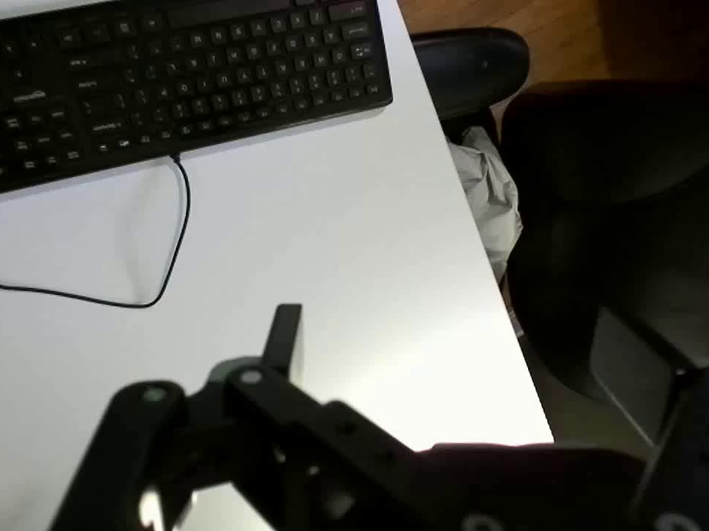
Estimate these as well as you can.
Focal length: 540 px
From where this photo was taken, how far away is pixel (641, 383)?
about 13.6 cm
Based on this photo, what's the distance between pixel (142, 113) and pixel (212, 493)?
about 46.8 cm
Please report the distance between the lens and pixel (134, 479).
about 8.4 cm
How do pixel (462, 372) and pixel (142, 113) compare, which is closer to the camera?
pixel (142, 113)
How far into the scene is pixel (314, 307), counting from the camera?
about 63.3 cm
